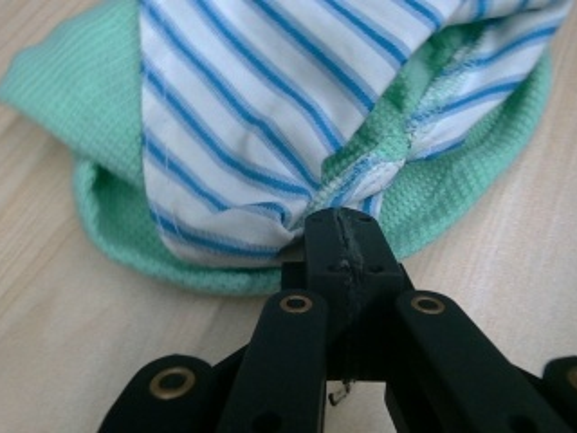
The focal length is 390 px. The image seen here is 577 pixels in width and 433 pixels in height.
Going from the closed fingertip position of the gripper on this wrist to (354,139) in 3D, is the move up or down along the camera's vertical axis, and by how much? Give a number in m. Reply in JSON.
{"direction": "up", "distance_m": 0.028}

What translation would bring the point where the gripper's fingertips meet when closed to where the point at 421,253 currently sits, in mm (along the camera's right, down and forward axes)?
(28, 5, 12)

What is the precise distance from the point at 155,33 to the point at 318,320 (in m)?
0.09

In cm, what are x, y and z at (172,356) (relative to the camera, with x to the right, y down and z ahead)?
(-1.9, 2.2, 6.3)

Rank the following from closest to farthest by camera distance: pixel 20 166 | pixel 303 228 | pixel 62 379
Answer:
pixel 303 228
pixel 62 379
pixel 20 166

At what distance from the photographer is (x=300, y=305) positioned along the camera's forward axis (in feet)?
0.24

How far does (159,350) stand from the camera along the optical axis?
0.379 feet

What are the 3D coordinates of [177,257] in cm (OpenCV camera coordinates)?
(-2.8, 1.0, 9.9)

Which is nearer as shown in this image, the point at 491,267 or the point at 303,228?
the point at 303,228

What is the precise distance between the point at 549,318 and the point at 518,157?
0.06 m

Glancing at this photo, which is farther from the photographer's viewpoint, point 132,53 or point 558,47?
point 558,47

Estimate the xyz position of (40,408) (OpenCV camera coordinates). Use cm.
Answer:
(-6.9, 5.4, 11.1)

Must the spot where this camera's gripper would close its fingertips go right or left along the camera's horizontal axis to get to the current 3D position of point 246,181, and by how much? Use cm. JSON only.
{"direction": "left", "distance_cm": 2.5}

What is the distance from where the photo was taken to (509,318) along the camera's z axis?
118mm

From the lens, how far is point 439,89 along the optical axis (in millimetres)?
131

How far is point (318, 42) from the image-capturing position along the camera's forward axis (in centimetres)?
10.1

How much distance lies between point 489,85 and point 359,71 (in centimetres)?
5.7

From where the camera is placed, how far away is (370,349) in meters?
0.08

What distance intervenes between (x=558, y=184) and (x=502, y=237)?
0.099 ft

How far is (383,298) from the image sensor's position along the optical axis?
0.250ft

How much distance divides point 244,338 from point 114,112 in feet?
0.25

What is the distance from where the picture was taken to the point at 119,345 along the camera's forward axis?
0.12 m

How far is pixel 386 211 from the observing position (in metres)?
0.11

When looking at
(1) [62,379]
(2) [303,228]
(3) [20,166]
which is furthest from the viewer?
(3) [20,166]

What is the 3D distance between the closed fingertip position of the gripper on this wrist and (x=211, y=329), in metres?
0.05

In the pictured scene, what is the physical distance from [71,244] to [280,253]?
0.239 feet
